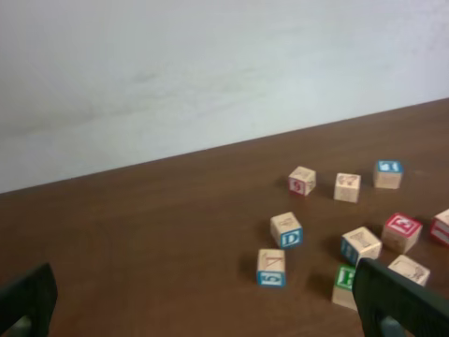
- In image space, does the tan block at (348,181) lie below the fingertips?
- No.
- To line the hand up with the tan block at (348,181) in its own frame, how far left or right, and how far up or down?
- In the end effector's frame, pointing the fingers straight at the tan block at (348,181) calls for a shift of 205 millimetres to the right and 136 millimetres down.
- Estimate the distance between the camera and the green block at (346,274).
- The distance from the camera to the green block at (346,274) is 323 millimetres.
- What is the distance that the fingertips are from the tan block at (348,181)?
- The Euclidean distance from the gripper fingertips to the tan block at (348,181) is 401 millimetres.
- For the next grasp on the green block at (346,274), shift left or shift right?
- The lateral correction needed for the green block at (346,274) is to the right.
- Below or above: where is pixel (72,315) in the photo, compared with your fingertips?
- In the photo, pixel (72,315) is below the fingertips.
